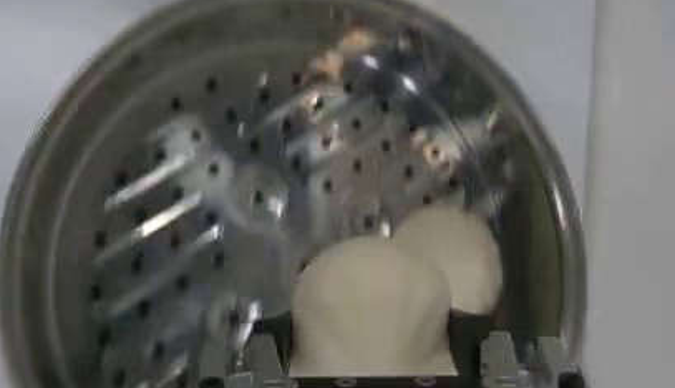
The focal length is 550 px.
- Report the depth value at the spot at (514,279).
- 33.6 centimeters, roughly.
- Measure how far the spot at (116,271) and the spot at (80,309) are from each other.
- Somewhere around 2.7 centimeters.
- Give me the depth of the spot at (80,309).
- It's about 29.5 centimeters away.
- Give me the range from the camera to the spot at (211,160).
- Maybe 33.0 centimeters.
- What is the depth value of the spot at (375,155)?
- About 35.6 centimeters from the camera.
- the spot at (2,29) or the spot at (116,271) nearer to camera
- Going with the spot at (116,271).
